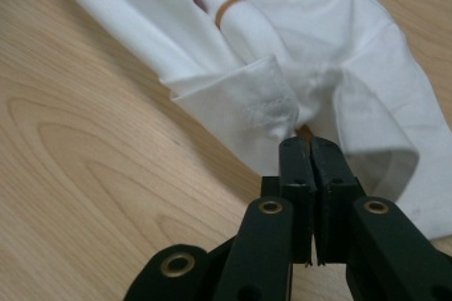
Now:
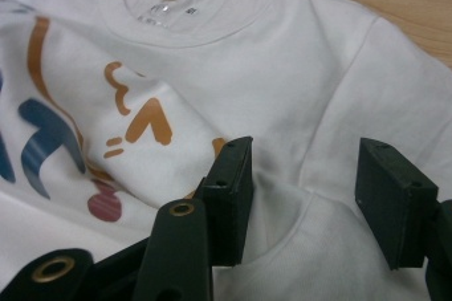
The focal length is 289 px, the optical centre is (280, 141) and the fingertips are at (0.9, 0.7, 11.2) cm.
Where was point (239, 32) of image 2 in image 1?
out of view
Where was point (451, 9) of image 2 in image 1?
[450, 18]
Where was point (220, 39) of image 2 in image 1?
out of view
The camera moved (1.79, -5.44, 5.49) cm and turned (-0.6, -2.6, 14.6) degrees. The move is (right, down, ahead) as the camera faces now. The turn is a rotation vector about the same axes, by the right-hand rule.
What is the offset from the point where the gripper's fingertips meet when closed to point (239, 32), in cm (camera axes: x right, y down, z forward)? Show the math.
Match in image 1: out of view, so can't triangulate
Estimated depth ≈ 16.3 cm
Right of the camera = (x - centre x) × depth / focal length = (239 - 280) × 16.3 / 289 = -2.3 cm
Down from the camera = (y - centre y) × depth / focal length = (32 - 141) × 16.3 / 289 = -6.1 cm
From the fingertips = (right, down, depth) - fingertips = (-2.3, -6.1, 16.3) - (0.9, 0.7, 11.2) = (-3.2, -6.8, 5.1) cm
Would the fingertips close on that exact spot? no
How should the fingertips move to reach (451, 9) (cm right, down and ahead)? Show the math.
Match in image 1: (450, 18)
Lens distortion: small
With the camera's turn undone = (450, 18) rotated by (0.6, 2.6, -14.6) degrees = (430, -31)
Shift in y = -31 - 9 = -40 px
Pixels from centre = -31 - 141 = -172 px
Depth = (focal length × move down - pixels from centre × move ahead) / shift = (289 × (-5.44) - (-172) × 5.49) / (-40) = (-1572.16 - (-944.28)) / (-40) = -627.88 / (-40) = 15.7 cm
Right of the camera = (x - centre x) × depth / focal length = (451 - 280) × 15.7 / 289 = 9.3 cm
Down from the camera = (y - centre y) × depth / focal length = (9 - 141) × 15.7 / 289 = -7.2 cm
From the fingertips = (right, down, depth) - fingertips = (9.3, -7.2, 15.7) - (0.9, 0.7, 11.2) = (8.4, -7.9, 4.5) cm
Would the fingertips close on that exact spot? no
